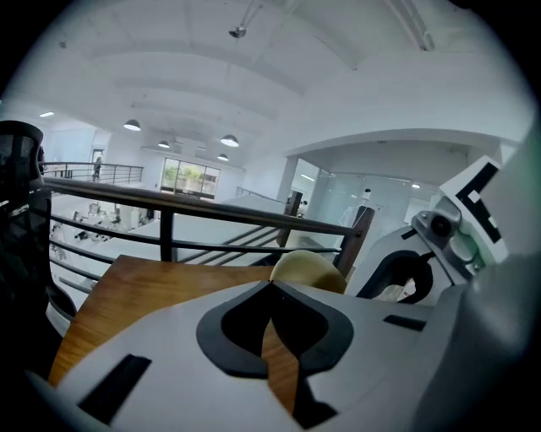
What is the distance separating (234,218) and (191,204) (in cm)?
21.6

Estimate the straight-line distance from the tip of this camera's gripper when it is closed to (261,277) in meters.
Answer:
0.551

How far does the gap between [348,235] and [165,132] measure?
7.674 metres

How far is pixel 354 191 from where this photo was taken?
317.4 cm

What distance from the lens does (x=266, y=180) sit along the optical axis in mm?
4143

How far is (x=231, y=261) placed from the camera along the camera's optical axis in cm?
225.6

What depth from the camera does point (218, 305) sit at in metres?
0.061

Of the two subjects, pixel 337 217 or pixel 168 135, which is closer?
pixel 337 217

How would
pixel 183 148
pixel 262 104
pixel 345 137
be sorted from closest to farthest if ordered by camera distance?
pixel 345 137
pixel 262 104
pixel 183 148

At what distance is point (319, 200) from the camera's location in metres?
4.211

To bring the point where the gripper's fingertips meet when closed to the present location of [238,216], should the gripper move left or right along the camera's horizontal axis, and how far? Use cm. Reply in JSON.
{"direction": "left", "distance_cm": 15.9}

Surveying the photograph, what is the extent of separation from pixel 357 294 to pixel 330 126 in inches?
92.94

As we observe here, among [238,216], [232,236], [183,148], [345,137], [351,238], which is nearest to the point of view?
[238,216]

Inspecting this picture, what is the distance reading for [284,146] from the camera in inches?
117.33

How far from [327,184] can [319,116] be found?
257.0cm

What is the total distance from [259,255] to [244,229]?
2.062 ft

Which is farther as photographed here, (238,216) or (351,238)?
(351,238)

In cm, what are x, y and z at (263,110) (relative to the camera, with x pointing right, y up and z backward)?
(-15.6, 321.7, -318.1)

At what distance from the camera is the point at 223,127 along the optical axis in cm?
434.3

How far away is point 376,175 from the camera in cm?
260.9

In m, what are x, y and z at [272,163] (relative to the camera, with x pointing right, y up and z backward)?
(0.133, 1.725, -3.940)

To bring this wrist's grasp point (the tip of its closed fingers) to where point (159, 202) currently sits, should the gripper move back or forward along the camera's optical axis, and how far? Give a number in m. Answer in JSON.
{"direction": "forward", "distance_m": 0.353}

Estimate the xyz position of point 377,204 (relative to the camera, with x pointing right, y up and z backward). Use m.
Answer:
(2.652, 0.285, -2.539)

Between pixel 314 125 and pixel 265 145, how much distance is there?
2505 millimetres

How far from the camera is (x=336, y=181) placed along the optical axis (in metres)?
3.766

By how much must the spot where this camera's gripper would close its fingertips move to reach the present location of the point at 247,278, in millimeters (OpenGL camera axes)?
(-108, -240, -452)

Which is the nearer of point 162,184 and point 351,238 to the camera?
point 351,238
